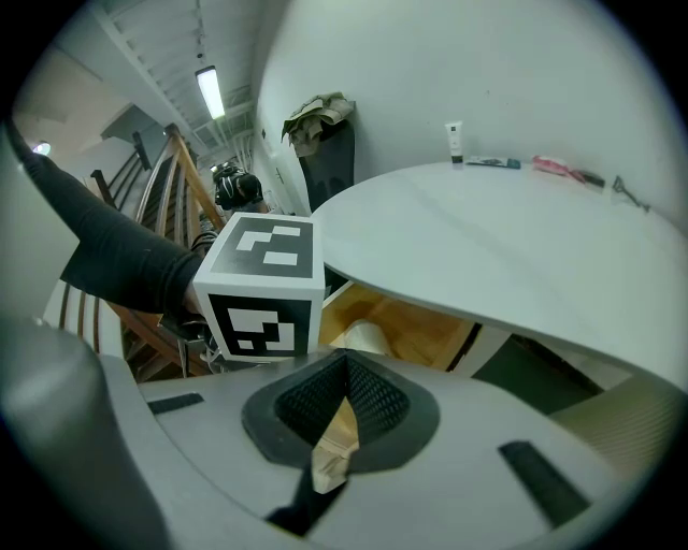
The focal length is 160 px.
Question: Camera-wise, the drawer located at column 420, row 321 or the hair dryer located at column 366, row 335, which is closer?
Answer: That would be the hair dryer.

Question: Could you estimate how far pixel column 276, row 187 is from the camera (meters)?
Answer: Estimated at 3.097 m.

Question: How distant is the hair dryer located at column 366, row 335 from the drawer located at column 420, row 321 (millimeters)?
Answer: ~137 mm

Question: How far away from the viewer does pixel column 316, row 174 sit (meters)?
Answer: Estimated at 0.888 m.

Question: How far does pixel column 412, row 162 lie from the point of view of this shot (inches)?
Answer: It's roughly 23.3 in from the lens.

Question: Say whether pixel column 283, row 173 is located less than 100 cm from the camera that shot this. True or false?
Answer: False.

